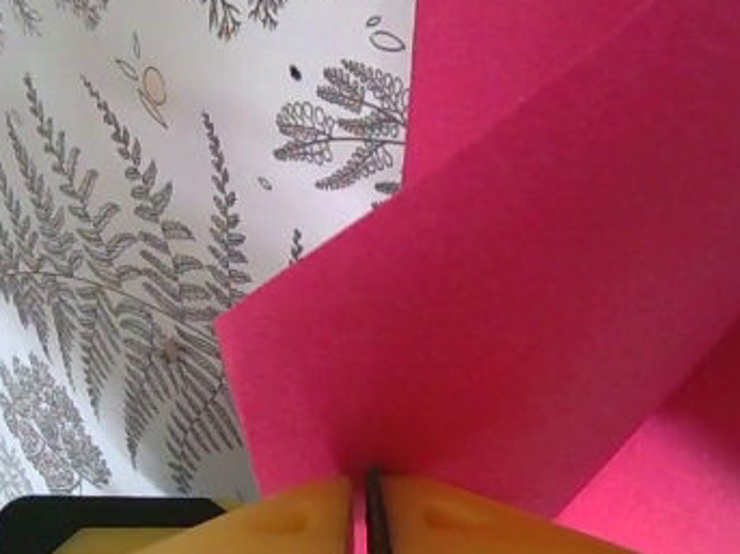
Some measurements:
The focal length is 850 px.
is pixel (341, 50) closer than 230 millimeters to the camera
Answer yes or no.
yes

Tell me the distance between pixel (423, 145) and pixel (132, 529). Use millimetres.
88 millimeters

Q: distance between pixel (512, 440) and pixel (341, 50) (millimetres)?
61 millimeters

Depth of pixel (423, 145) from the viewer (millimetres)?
113 millimeters

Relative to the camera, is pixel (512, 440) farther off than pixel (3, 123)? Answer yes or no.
no

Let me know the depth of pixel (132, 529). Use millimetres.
152 millimeters

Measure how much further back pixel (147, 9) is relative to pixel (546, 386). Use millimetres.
67 millimeters

